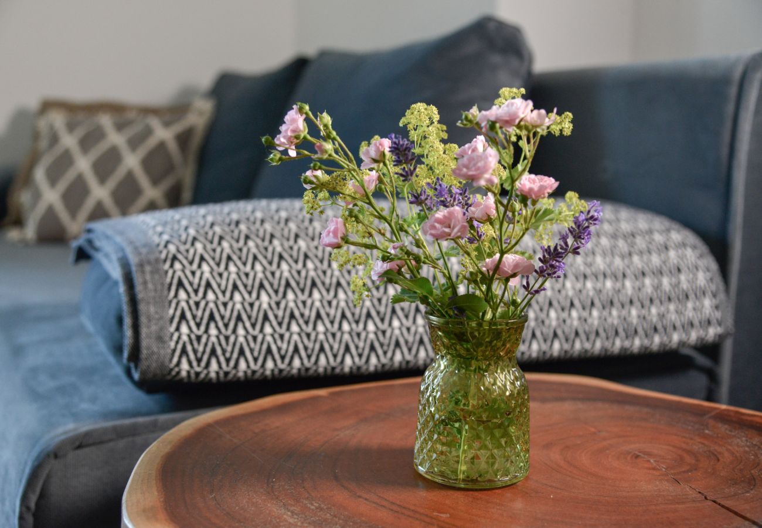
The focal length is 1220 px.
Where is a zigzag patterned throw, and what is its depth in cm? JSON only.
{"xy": [315, 324], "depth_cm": 131.5}
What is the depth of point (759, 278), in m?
1.650
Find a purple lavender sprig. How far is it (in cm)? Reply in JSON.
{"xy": [567, 245], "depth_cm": 97.8}
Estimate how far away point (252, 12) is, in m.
3.234
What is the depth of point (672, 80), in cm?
168.5
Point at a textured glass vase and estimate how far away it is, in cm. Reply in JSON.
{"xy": [473, 405], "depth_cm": 98.6}
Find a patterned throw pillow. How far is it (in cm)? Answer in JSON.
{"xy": [109, 166], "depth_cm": 247.1}
